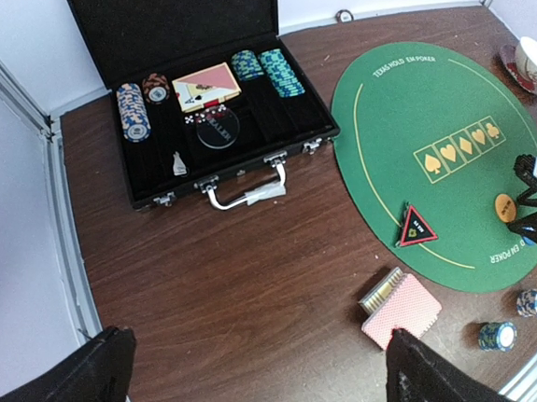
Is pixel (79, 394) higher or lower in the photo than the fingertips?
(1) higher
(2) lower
(2) lower

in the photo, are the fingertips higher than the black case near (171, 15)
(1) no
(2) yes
(1) no

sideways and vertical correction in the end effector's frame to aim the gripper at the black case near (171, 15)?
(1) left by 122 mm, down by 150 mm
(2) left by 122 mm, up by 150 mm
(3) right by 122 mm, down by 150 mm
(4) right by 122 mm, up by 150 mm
(2) left by 122 mm, up by 150 mm

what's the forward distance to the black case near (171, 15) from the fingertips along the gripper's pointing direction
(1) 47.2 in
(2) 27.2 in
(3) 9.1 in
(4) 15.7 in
(4) 15.7 in

